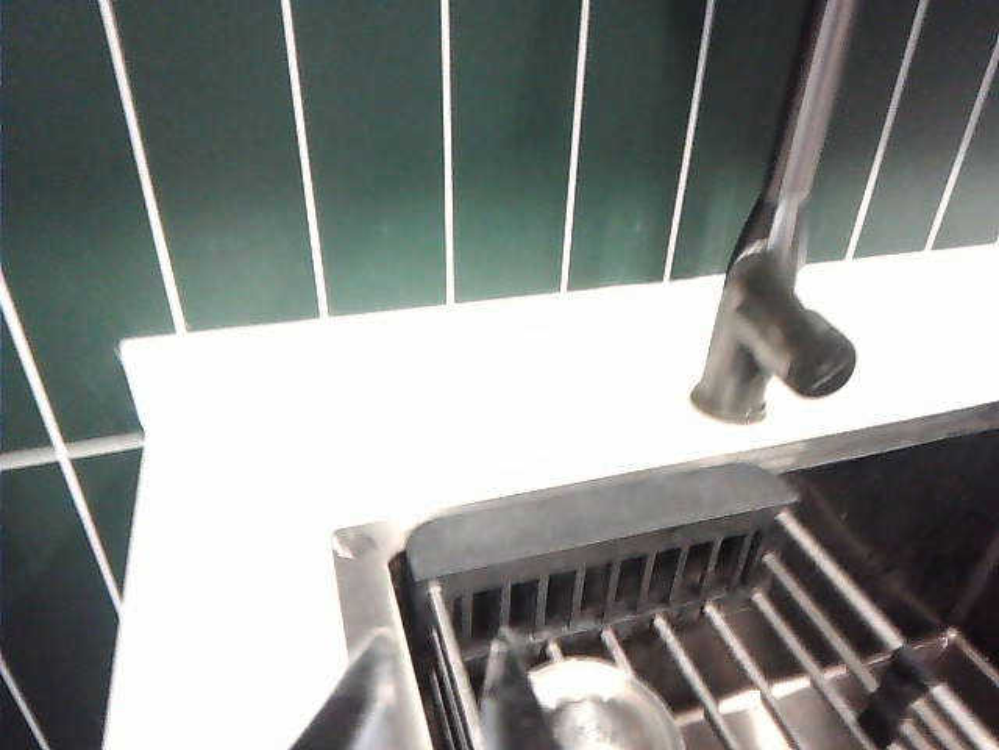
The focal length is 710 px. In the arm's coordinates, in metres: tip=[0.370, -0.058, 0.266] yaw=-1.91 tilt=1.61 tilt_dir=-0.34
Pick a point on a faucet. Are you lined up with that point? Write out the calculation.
Faucet: at (773, 313)
Going straight down, the gripper lands: below the image
Error right in the image ≈ 0.146 m
Error up in the image ≈ 0.290 m
Image right, in the arm's axes = (cos(yaw), sin(yaw)) = (cos(-1.91), sin(-1.91)) = (-0.333, -0.943)
Image up, in the arm's axes = (-sin(yaw), cos(yaw)) = (0.943, -0.333)
Move = error right × image right + error up × image up = 0.146 × (-0.333, -0.943) + 0.290 × (0.943, -0.333) = (0.225, -0.234) m
Target = tip + move = (0.370, -0.058) + (0.225, -0.234) = (0.595, -0.292) m
Distance to move = √(0.225² + (-0.234)²) = 0.325 m
Lined up (within 0.02 m)? 0.325 ≥ 0.02, so no
